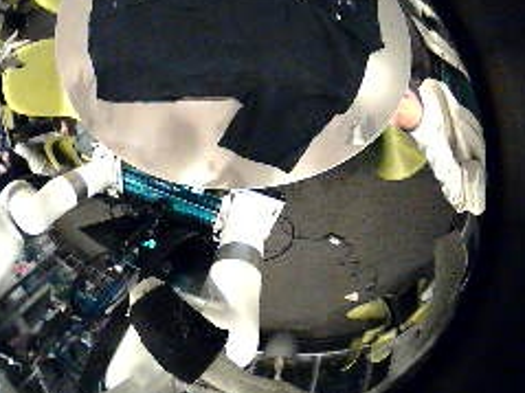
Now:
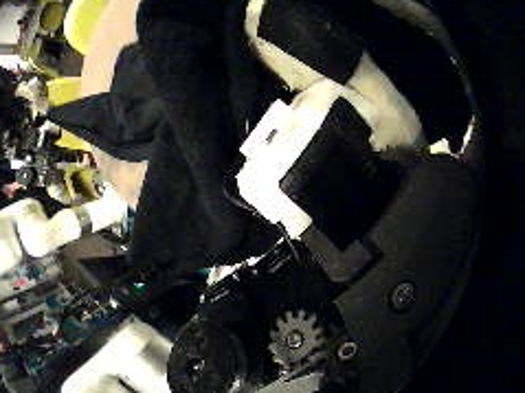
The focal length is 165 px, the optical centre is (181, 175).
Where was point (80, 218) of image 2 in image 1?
[73, 183]
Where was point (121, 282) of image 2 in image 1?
[130, 242]
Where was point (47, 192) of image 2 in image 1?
[30, 168]
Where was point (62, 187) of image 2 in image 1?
[44, 160]
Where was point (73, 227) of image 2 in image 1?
[67, 194]
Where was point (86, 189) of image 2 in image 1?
[69, 159]
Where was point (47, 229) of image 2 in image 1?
[40, 202]
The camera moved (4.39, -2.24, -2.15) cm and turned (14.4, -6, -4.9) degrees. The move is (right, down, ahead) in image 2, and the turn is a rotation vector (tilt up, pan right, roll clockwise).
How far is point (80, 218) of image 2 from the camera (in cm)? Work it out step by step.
Match in image 1: (73, 183)
Lens distortion: too large to triangulate
Depth ≈ 42.5 cm
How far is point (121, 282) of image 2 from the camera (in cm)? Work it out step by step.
Match in image 1: (130, 242)
Lens distortion: too large to triangulate
Depth ≈ 34.2 cm
